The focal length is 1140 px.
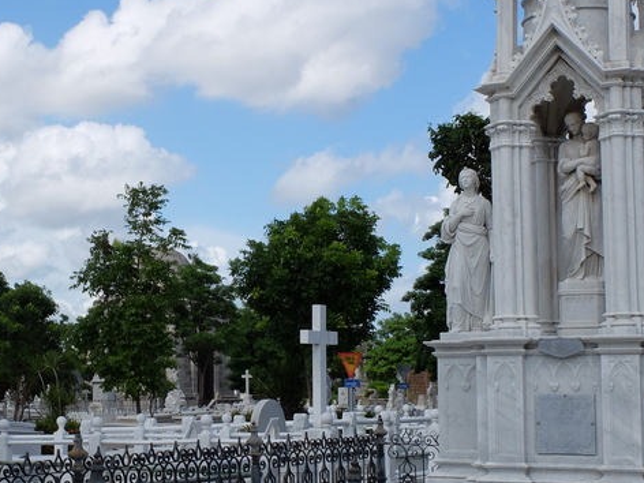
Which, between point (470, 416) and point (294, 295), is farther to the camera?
point (294, 295)

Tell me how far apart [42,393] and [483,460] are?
44779mm

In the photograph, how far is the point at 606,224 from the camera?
12932 mm

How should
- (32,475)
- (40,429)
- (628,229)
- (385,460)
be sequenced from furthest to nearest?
(40,429) > (385,460) > (628,229) > (32,475)

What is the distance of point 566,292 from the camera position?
44.0 feet

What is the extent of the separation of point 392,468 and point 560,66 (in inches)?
387

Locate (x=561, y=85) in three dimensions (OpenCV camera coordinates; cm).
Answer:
(288, -190, 1423)

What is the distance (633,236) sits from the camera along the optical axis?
1282cm

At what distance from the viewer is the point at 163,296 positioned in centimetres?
4895

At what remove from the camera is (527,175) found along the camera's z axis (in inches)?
530

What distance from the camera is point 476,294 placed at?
1357 centimetres

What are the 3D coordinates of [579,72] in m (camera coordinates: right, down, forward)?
(2.86, -1.89, 13.21)

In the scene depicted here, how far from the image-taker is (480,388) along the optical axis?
13.1m

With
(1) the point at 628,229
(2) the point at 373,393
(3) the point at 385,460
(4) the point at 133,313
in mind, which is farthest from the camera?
(2) the point at 373,393

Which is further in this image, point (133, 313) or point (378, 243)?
point (378, 243)

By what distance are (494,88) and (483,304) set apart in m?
2.52

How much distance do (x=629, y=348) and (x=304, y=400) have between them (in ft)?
143

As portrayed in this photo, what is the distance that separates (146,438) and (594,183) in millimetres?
11849

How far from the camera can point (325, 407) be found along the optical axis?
27308mm

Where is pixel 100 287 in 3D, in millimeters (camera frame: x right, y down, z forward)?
(-9601, 1995, 48608)

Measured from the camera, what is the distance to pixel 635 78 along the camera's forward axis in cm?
1301

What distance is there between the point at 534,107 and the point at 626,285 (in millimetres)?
2399
